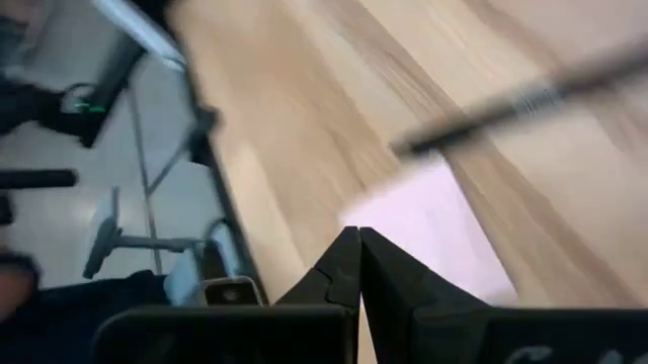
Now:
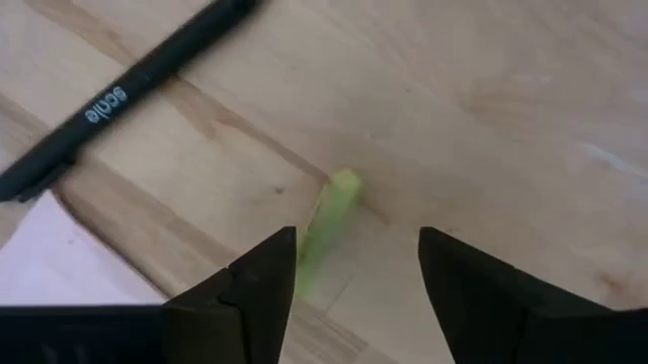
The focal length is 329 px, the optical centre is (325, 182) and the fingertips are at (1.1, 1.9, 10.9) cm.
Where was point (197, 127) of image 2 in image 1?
[610, 136]
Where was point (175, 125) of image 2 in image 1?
[584, 132]
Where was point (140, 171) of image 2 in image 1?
[529, 160]
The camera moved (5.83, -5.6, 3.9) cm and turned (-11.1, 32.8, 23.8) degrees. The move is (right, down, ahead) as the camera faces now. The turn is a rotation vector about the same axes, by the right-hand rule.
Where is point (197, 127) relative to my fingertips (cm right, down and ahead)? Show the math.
In image 1: (610, 136)
Lens distortion: small
Without the rotation = (610, 136) rotated by (11.1, -32.8, -23.8) degrees = (339, 28)
Shift in x = 339 − 197 = 142 px
Pixels from centre = 339 − 325 = 14 px
Depth = (focal length × move right − pixels from centre × move ahead) ÷ shift = (329 × 5.83 − 14 × 3.9) ÷ 142 = (1918.07 − 54.6) ÷ 142 = 1863.47 ÷ 142 = 13.1 cm
Right of the camera = (x − centre x) × depth ÷ focal length = (197 − 325) × 13.1 ÷ 329 = -5.1 cm
Down from the camera = (y − centre y) × depth ÷ focal length = (127 − 182) × 13.1 ÷ 329 = -2.2 cm
From the fingertips = (right, down, depth) − fingertips = (-5.1, -2.2, 13.1) − (1.1, 1.9, 10.9) = (-6.2, -4.1, 2.2) cm
If I closed now, would that point be between the fingertips? no
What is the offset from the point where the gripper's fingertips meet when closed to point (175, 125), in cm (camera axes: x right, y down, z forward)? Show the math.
In image 1: (584, 132)
Lens distortion: small
Without the rotation = (584, 132) rotated by (11.1, -32.8, -23.8) degrees = (322, 29)
Shift in x = 322 − 175 = 147 px
Pixels from centre = 322 − 325 = -3 px
Depth = (focal length × move right − pixels from centre × move ahead) ÷ shift = (329 × 5.83 − (-3) × 3.9) ÷ 147 = (1918.07 − (-11.7)) ÷ 147 = 1929.77 ÷ 147 = 13.1 cm
Right of the camera = (x − centre x) × depth ÷ focal length = (175 − 325) × 13.1 ÷ 329 = -6.0 cm
Down from the camera = (y − centre y) × depth ÷ focal length = (125 − 182) × 13.1 ÷ 329 = -2.3 cm
From the fingertips = (right, down, depth) − fingertips = (-6.0, -2.3, 13.1) − (1.1, 1.9, 10.9) = (-7.1, -4.2, 2.2) cm
If I closed now, would that point be between the fingertips? no
